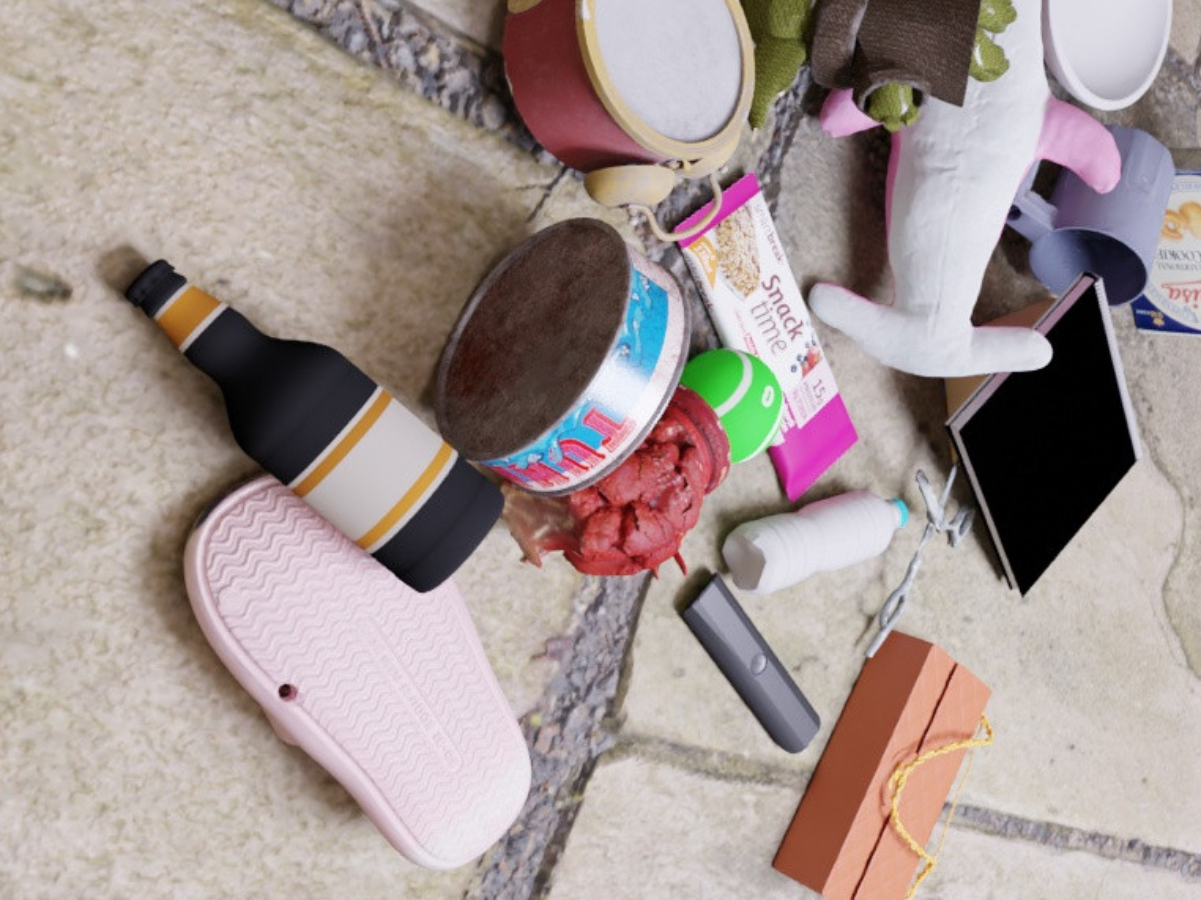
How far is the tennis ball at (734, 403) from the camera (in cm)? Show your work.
Opposite edges: (705, 351), (767, 447)
Physical size ~ 6.5 cm
Size in pixels = sqrt((767 - 705)**2 + (447 - 351)**2) = 114 px
Focal length ~ 1450 px
Depth = focal length * physical size / size in pixels = 1450 * 6.5 / 114 = 82.7 cm
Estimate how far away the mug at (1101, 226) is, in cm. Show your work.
Opposite edges: (1114, 126), (1114, 305)
Physical size ~ 12.6 cm
Size in pixels = 305 - 126 = 179 px
Depth = focal length * physical size / size in pixels = 1450 * 12.6 / 179 = 102.1 cm
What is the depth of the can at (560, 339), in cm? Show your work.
Opposite edges: (636, 247), (477, 466)
Physical size ~ 13.0 cm
Size in pixels = sqrt((636 - 477)**2 + (466 - 247)**2) = 271 px
Depth = focal length * physical size / size in pixels = 1450 * 13.0 / 271 = 69.6 cm
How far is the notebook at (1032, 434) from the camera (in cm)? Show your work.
Opposite edges: (1091, 275), (1022, 595)
Physical size ~ 22.7 cm
Size in pixels = sqrt((1091 - 1022)**2 + (595 - 275)**2) = 327 px
Depth = focal length * physical size / size in pixels = 1450 * 22.7 / 327 = 100.7 cm
